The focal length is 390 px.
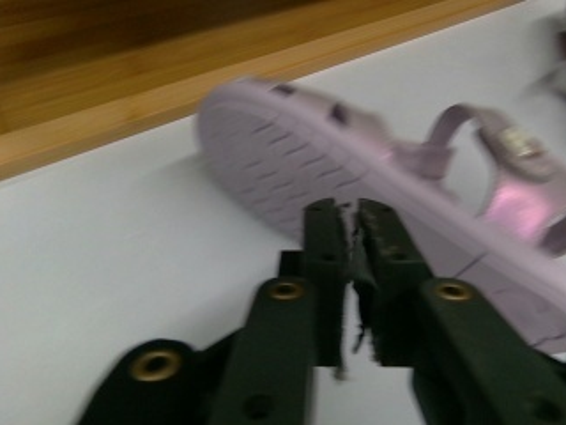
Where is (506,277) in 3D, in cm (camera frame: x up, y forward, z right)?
(-2.1, 11.9, 7.3)

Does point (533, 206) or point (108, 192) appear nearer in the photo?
point (533, 206)

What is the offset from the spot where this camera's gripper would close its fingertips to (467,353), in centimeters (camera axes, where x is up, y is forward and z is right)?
(-1.3, -5.8, 0.8)

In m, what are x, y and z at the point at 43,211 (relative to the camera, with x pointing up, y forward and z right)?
(0.000, 0.190, -0.113)

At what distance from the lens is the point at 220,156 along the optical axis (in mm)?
182

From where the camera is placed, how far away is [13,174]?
0.200 metres

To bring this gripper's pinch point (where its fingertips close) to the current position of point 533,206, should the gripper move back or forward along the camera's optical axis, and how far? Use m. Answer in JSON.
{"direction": "forward", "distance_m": 0.020}

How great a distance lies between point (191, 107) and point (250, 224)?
8.5cm

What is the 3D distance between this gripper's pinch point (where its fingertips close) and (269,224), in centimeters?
8.2

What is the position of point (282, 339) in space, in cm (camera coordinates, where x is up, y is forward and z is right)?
(-2.0, 6.0, 0.0)

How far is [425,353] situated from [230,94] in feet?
0.405

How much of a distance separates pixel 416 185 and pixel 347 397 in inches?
3.47

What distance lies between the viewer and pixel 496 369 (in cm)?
5.1

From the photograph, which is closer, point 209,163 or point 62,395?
point 62,395

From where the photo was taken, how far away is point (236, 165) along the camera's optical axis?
17.9 cm

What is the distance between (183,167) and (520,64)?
0.839 ft

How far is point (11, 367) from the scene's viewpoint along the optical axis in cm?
15.3

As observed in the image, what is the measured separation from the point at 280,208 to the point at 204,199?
4.4cm

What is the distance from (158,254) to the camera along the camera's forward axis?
0.180m

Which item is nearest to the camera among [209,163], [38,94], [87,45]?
[209,163]

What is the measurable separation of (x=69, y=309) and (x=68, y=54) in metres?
0.166

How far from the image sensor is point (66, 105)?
0.223 meters

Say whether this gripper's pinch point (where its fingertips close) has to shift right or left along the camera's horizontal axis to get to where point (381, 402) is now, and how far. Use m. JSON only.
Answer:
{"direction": "right", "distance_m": 0.020}

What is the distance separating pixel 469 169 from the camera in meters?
0.215

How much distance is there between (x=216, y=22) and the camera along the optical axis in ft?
0.901

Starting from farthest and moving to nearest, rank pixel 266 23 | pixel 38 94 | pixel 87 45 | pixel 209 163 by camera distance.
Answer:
1. pixel 266 23
2. pixel 87 45
3. pixel 38 94
4. pixel 209 163

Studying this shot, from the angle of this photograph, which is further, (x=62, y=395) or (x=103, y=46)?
(x=103, y=46)
